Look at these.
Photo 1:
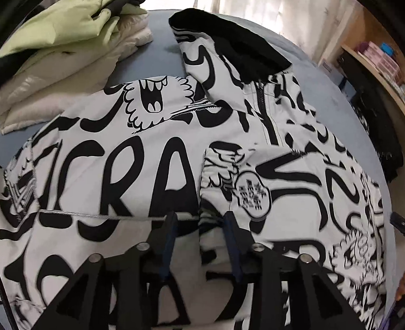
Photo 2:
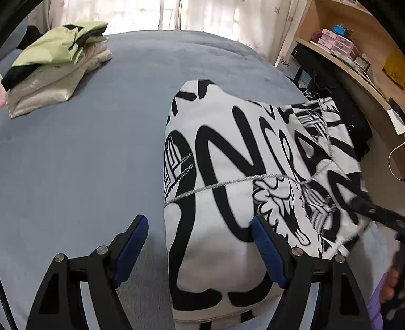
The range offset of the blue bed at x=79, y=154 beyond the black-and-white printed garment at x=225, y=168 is 0.091 m.
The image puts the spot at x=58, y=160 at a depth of 0.208 m.
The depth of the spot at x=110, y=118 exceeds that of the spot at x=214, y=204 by 0.163 m.
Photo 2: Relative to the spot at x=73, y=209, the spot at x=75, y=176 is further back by 0.030 m.
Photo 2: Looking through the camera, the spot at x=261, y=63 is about 0.694 m away.
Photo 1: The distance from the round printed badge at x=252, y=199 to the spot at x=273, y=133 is 0.106 m.
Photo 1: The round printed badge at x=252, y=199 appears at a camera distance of 0.152 m.
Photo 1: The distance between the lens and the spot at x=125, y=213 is 0.125 m.
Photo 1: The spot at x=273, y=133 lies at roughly 0.207 m from the camera.
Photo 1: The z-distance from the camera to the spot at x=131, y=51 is 0.236 m.
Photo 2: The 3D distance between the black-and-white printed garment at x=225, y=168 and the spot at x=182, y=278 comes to 0.094 m.
